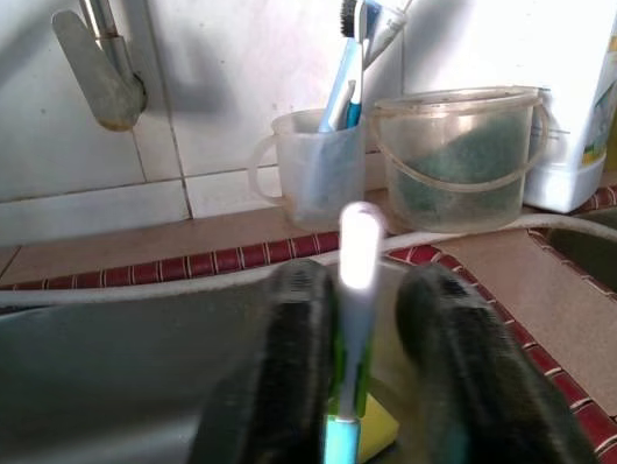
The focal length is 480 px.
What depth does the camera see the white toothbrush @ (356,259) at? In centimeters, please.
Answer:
8.9 centimeters
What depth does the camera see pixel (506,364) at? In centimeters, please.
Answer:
6.5 centimeters
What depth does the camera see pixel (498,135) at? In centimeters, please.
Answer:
30.3 centimeters
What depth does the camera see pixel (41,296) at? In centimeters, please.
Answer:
31.5 centimeters
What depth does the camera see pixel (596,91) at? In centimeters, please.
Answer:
32.1 centimeters
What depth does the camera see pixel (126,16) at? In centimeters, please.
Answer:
33.0 centimeters
